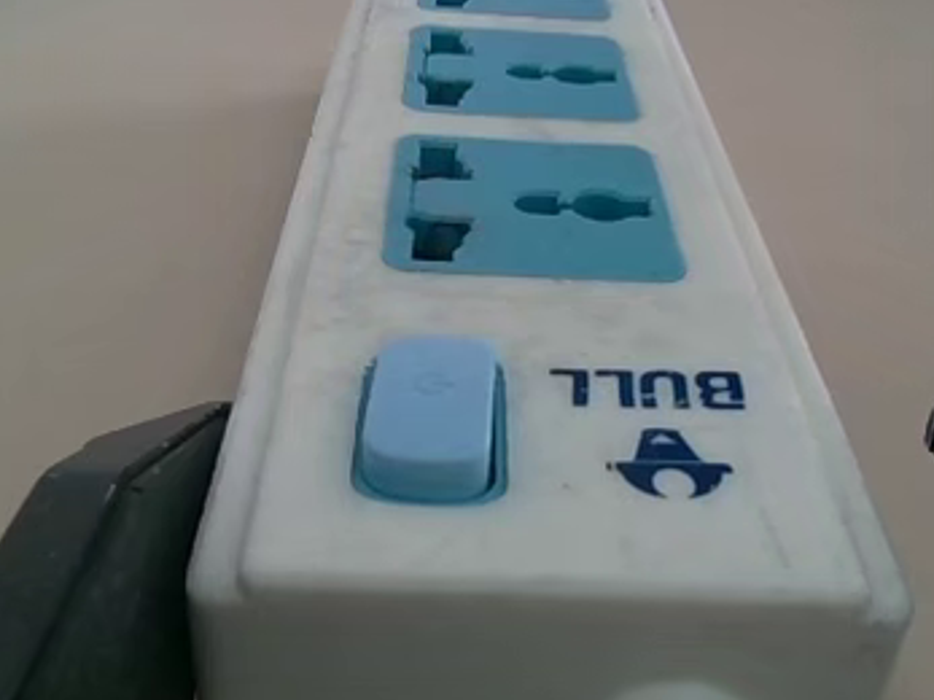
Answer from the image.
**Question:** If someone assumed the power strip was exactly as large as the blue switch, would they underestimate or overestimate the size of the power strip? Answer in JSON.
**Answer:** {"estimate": "underestimate"}

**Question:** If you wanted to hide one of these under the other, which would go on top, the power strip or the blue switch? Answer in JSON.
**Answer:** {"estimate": "the power strip"}

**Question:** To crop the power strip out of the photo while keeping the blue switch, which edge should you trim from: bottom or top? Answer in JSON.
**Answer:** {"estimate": "bottom"}

